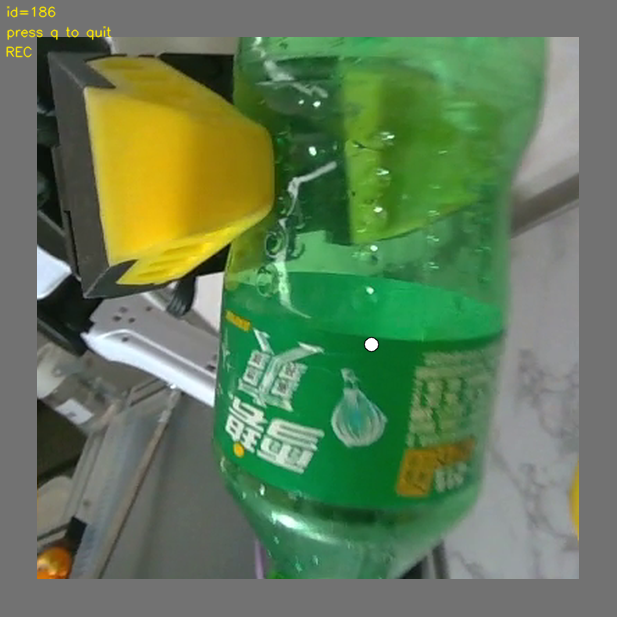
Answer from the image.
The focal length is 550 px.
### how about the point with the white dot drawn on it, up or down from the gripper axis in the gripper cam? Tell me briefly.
Up, in the image.

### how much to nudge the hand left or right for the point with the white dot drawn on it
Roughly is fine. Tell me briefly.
0.01 m to the right or so.

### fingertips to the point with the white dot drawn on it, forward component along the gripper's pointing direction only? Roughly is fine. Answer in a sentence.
That'd be 0.01 m.

